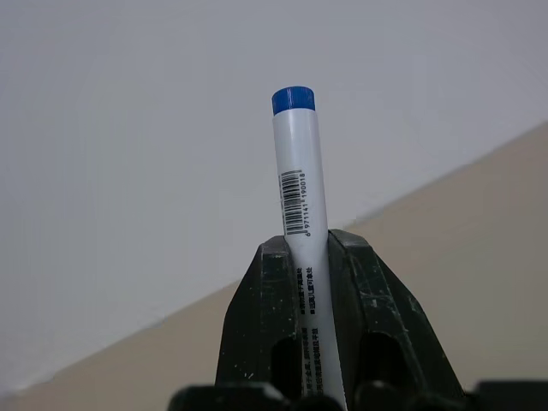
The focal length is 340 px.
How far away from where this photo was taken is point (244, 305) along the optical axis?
6.7 centimetres

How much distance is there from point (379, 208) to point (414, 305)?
19.76 inches

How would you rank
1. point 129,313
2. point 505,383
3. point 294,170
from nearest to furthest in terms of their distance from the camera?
point 505,383, point 294,170, point 129,313

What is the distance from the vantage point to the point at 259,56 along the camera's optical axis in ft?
1.641

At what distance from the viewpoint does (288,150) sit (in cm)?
9.6

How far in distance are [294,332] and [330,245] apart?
35mm

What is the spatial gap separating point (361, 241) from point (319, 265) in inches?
0.56

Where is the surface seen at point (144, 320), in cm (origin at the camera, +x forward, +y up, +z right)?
(55.1, -18.7, -21.3)

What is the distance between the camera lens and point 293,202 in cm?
9.4

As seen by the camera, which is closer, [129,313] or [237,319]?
[237,319]

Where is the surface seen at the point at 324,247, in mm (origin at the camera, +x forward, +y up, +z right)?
(92, -11, 14)

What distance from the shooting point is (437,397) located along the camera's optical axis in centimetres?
5.2

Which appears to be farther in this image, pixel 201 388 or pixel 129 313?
pixel 129 313

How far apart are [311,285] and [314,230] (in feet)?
0.048

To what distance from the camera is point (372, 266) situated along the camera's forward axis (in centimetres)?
7.2

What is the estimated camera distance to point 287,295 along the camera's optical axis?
66 millimetres

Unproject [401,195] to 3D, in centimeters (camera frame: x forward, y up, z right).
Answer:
(55.9, 1.9, 21.2)

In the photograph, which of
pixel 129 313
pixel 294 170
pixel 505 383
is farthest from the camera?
pixel 129 313

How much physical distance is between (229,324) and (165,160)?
18.55 inches

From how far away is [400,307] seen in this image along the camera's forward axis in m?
0.064

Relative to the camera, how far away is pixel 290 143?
0.095 m

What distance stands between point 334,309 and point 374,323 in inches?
1.05
